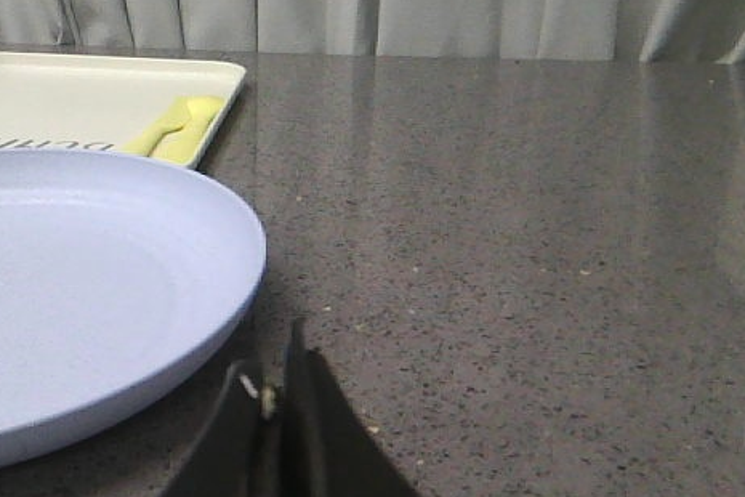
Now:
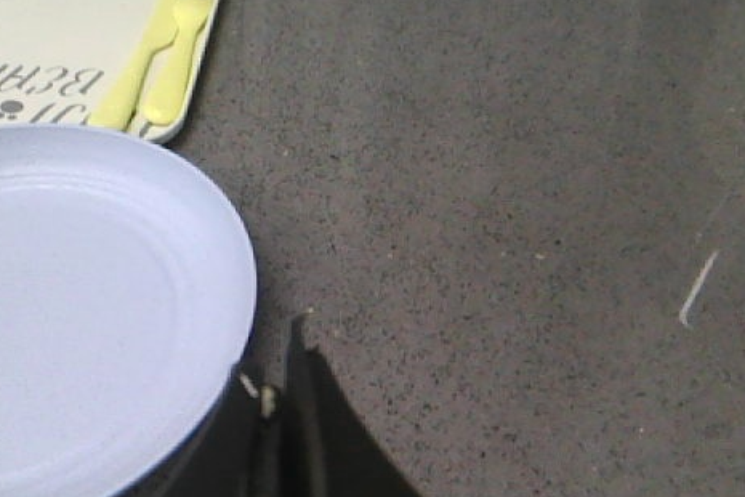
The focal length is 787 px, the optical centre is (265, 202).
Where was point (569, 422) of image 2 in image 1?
[648, 404]
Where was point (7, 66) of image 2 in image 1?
[17, 140]
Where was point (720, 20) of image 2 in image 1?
[734, 122]
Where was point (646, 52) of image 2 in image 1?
[665, 140]
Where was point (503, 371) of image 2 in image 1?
[559, 360]
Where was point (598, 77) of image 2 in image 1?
[619, 155]
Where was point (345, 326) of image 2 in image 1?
[368, 322]
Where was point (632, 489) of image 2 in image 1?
[741, 465]
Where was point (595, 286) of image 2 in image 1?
[652, 295]
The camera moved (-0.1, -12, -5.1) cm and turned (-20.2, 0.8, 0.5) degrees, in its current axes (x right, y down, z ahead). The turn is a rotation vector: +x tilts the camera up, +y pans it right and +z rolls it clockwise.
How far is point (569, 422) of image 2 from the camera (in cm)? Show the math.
Same point in image 1: (648, 404)
Lens distortion: small
With the camera's turn undone = (648, 404) rotated by (20.2, -0.8, -0.5) degrees = (625, 118)
Parallax in y = 118 − 422 = -304 px
Pixels from centre = 118 − 202 = -84 px
Depth = (focal length × move down − pixels from centre × move ahead) ÷ parallax = (787 × (-12) − (-84) × (-5.1)) ÷ (-304) = (-9444 − 428.4) ÷ (-304) = -9872.4 ÷ (-304) = 32.5 cm
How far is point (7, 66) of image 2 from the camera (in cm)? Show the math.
Same point in image 1: (17, 140)
Lens distortion: small
With the camera's turn undone = (17, 140) rotated by (20.2, -0.8, -0.5) degrees = (-22, -159)
Parallax in y = -159 − 66 = -225 px
Pixels from centre = -159 − 202 = -361 px
Depth = (focal length × move down − pixels from centre × move ahead) ÷ parallax = (787 × (-12) − (-361) × (-5.1)) ÷ (-225) = (-9444 − 1841.1) ÷ (-225) = -11285.1 ÷ (-225) = 50.2 cm
